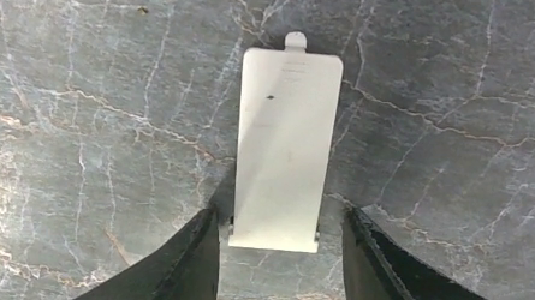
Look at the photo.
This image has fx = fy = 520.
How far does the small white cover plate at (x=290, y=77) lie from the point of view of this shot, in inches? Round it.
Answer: 5
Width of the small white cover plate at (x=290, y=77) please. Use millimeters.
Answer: 24
